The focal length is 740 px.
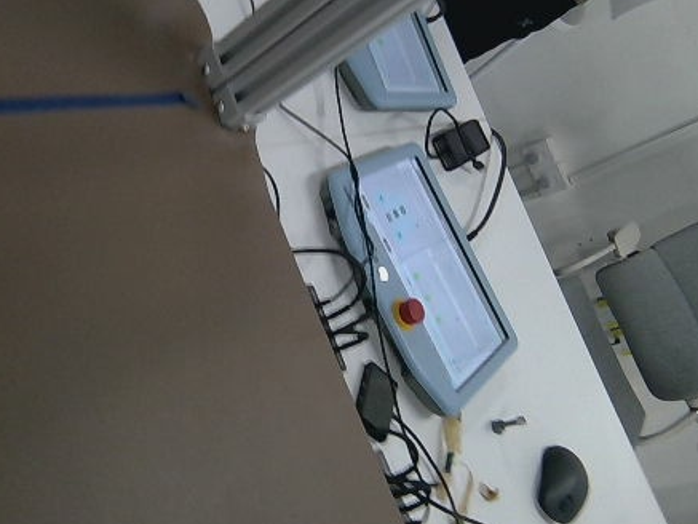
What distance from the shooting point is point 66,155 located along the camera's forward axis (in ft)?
1.559

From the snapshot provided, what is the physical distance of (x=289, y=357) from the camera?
0.568 metres

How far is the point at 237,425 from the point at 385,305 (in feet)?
1.064

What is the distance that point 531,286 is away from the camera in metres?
1.139

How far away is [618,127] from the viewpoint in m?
2.309

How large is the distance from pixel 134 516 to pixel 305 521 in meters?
0.139

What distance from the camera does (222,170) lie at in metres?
0.579

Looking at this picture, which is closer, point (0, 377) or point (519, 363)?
point (0, 377)

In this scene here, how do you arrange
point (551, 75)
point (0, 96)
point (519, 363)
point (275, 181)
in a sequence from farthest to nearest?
1. point (551, 75)
2. point (519, 363)
3. point (275, 181)
4. point (0, 96)

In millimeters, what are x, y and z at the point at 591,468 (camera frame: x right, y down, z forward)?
(342, 293, 1082)

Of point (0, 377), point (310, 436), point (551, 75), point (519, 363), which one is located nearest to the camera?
point (0, 377)

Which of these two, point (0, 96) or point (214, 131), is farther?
point (214, 131)

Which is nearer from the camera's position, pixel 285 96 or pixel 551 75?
pixel 285 96

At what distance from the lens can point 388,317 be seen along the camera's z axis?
802 millimetres

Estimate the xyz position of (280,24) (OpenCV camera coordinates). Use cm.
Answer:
(-5.0, -17.4, 53.6)

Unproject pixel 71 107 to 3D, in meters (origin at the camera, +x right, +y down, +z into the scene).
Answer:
(-0.190, -0.106, 0.491)

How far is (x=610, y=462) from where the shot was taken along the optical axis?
113.4 centimetres

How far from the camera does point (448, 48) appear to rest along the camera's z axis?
1.205 m

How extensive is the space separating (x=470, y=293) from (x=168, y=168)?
0.509 m

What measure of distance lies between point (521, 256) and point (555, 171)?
134.6 cm

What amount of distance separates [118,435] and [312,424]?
16.7 centimetres

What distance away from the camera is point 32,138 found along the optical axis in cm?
46.0

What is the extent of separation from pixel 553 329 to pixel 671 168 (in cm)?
135.0
